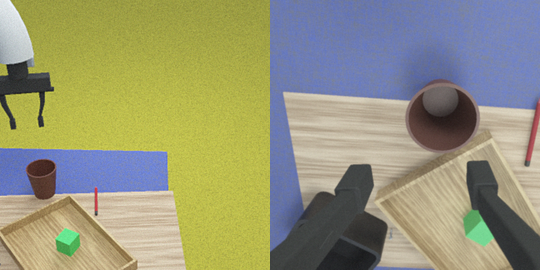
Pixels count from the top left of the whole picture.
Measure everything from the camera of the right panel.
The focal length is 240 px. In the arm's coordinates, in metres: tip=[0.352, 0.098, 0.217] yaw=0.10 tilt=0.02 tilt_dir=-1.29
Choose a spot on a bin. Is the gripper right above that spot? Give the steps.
Bin: pixel (356, 233)
Where the gripper would land: (427, 91)
Gap right in the picture ≈ -0.104 m
Gap up in the picture ≈ -0.181 m
Picture right, in the arm's axes = (cos(yaw), sin(yaw)) = (cos(0.10), sin(0.10)) = (0.995, 0.100)
Picture up, in the arm's axes = (-sin(yaw), cos(yaw)) = (-0.100, 0.995)
Move = gap right * picture right + gap up * picture up = -0.104 * (0.995, 0.100) + (-0.181) * (-0.100, 0.995) = (-0.085, -0.190) m
Goal = tip + move = (0.352, 0.098) + (-0.085, -0.190) = (0.267, -0.092) m
Length of the move = sqrt((-0.085)^2 + (-0.190)^2) = 0.208 m
Lined up (within 0.02 m)? 0.208 >= 0.02, so no
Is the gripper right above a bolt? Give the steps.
Bolt: pixel (391, 236)
Where the gripper would land: (427, 91)
Gap right in the picture ≈ -0.068 m
Gap up in the picture ≈ -0.229 m
Picture right, in the arm's axes = (cos(yaw), sin(yaw)) = (cos(0.10), sin(0.10)) = (0.995, 0.100)
Picture up, in the arm's axes = (-sin(yaw), cos(yaw)) = (-0.100, 0.995)
Move = gap right * picture right + gap up * picture up = -0.068 * (0.995, 0.100) + (-0.229) * (-0.100, 0.995) = (-0.045, -0.235) m
Goal = tip + move = (0.352, 0.098) + (-0.045, -0.235) = (0.307, -0.137) m
Length of the move = sqrt((-0.045)^2 + (-0.235)^2) = 0.239 m
Lined up (within 0.02 m)? 0.239 >= 0.02, so no
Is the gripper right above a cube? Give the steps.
Cube: pixel (476, 228)
Where the gripper would land: (427, 91)
Gap right in the picture ≈ 0.060 m
Gap up in the picture ≈ -0.186 m
Picture right, in the arm's axes = (cos(yaw), sin(yaw)) = (cos(0.10), sin(0.10)) = (0.995, 0.100)
Picture up, in the arm's axes = (-sin(yaw), cos(yaw)) = (-0.100, 0.995)
Move = gap right * picture right + gap up * picture up = 0.060 * (0.995, 0.100) + (-0.186) * (-0.100, 0.995) = (0.078, -0.179) m
Goal = tip + move = (0.352, 0.098) + (0.078, -0.179) = (0.430, -0.081) m
Length of the move = sqrt(0.078^2 + (-0.179)^2) = 0.195 m
Lined up (within 0.02 m)? 0.195 >= 0.02, so no
